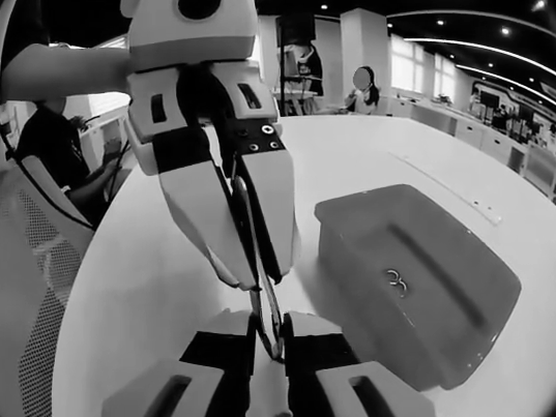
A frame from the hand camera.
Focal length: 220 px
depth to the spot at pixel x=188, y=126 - 8 cm
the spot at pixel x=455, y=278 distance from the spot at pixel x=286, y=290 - 16 cm
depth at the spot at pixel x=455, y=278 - 15 cm
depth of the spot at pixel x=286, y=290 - 17 cm
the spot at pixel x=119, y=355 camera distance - 10 cm
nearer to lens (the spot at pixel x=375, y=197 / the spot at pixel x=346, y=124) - the spot at pixel x=375, y=197
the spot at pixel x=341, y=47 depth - 362 cm
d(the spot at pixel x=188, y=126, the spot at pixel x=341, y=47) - 514 cm
